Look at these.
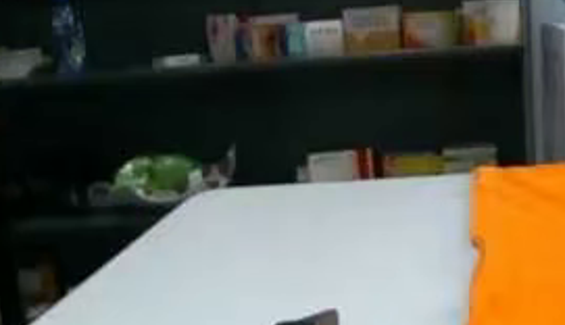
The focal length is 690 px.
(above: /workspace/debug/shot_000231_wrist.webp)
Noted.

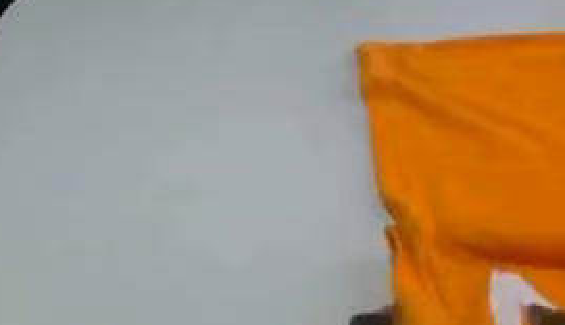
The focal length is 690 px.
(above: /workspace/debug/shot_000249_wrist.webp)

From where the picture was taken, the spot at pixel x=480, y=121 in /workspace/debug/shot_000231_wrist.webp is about 1.87 m away.
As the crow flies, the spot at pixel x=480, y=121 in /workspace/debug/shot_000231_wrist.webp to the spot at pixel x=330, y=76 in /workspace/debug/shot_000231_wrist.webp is 0.44 m.
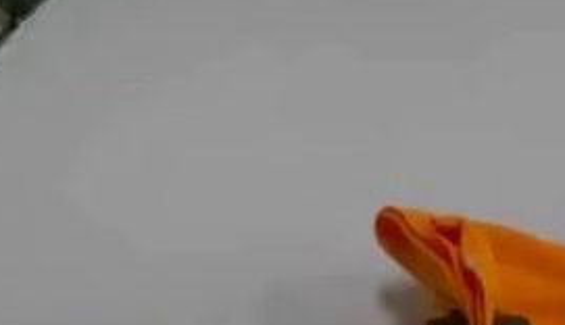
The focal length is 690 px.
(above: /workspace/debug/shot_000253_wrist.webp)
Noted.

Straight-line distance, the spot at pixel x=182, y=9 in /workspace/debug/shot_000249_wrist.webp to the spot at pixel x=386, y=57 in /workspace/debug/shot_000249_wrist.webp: 0.22 m.
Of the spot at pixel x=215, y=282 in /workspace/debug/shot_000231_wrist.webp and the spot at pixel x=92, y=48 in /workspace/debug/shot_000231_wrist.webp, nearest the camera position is the spot at pixel x=215, y=282 in /workspace/debug/shot_000231_wrist.webp.
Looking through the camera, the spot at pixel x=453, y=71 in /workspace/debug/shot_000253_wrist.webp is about 0.41 m away.
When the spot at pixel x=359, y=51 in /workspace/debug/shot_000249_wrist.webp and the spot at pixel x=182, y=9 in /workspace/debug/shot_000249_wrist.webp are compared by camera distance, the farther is the spot at pixel x=182, y=9 in /workspace/debug/shot_000249_wrist.webp.
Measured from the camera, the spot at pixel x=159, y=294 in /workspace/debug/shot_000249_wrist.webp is 0.33 m away.
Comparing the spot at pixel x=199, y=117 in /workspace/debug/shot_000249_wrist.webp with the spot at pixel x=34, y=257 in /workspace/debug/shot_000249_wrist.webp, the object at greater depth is the spot at pixel x=199, y=117 in /workspace/debug/shot_000249_wrist.webp.
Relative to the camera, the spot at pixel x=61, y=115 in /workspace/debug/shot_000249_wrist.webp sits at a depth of 0.49 m.
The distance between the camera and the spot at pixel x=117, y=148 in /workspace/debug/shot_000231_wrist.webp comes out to 2.13 m.
